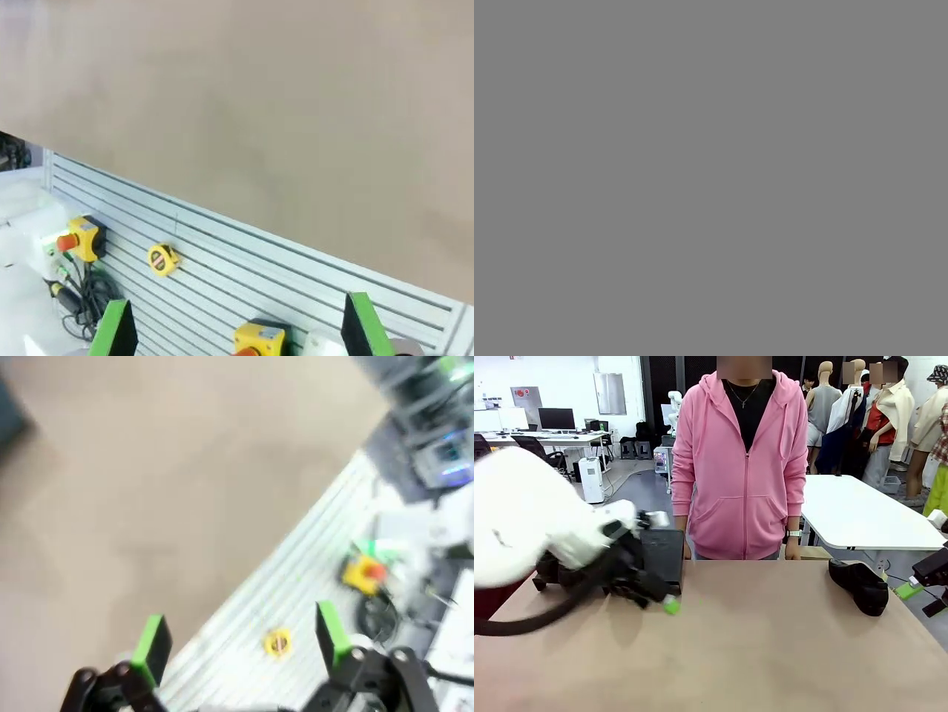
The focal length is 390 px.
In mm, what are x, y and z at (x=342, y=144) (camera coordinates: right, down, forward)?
(96, -31, 352)

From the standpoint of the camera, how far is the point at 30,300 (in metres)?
1.99

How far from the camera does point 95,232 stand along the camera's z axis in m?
0.82

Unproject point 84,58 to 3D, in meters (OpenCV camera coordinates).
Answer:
(-0.242, -0.193, 0.576)

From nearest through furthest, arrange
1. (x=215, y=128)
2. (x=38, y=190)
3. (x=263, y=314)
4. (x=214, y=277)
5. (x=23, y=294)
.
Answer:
(x=215, y=128) → (x=263, y=314) → (x=214, y=277) → (x=38, y=190) → (x=23, y=294)

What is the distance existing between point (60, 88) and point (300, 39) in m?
0.46

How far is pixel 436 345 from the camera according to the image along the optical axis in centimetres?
43.6

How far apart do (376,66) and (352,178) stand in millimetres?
103

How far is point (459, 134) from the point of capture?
28.6cm

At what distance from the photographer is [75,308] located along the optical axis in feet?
3.03

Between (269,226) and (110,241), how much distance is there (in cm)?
54.0

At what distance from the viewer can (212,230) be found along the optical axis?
64.6 cm

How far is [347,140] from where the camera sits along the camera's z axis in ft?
1.14

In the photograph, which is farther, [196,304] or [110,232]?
[110,232]

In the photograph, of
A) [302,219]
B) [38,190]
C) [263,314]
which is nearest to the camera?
[302,219]

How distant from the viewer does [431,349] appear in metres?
0.44

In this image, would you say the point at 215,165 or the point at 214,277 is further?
the point at 214,277

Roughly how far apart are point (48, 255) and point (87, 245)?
0.15 m

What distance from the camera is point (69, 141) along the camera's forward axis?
63.1 cm

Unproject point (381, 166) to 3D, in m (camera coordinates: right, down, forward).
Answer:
(0.127, -0.011, 0.332)

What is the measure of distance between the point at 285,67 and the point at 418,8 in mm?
142

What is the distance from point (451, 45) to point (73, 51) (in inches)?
21.99

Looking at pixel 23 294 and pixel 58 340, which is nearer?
pixel 58 340
